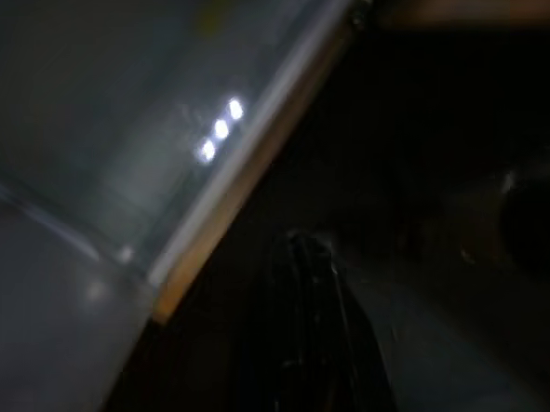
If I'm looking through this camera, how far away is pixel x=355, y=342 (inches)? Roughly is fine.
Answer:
3 inches.
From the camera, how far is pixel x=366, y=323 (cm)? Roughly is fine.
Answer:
8 centimeters.
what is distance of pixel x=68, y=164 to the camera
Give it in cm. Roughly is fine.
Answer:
29 centimeters.
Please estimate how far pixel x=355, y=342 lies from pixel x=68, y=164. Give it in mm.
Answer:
284 millimeters.
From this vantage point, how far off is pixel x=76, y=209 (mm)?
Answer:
292 millimeters.
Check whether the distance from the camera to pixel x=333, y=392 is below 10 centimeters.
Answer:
Yes.
